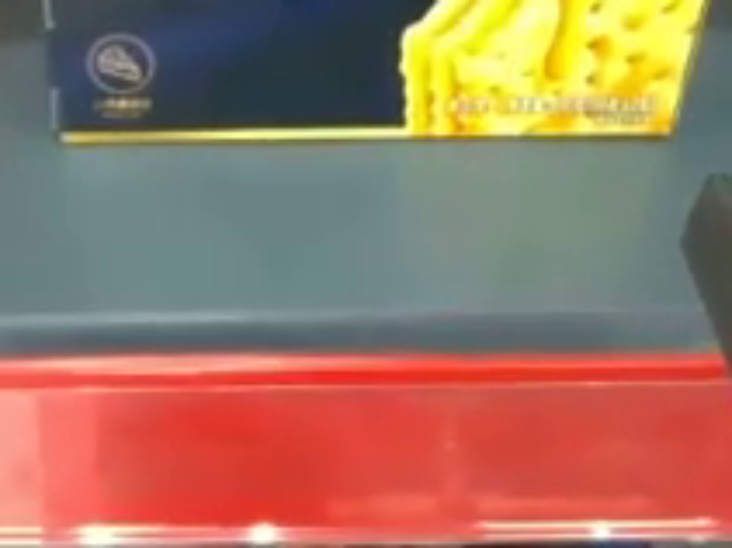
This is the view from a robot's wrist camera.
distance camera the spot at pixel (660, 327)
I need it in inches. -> 10.1 inches
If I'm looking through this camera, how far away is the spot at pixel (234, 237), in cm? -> 26.3 centimetres
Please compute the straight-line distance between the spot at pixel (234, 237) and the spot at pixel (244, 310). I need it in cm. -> 2.7 centimetres
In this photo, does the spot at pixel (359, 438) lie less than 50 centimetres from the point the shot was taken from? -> Yes
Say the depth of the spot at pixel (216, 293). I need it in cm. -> 24.8 centimetres
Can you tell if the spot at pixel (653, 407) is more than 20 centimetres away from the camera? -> Yes
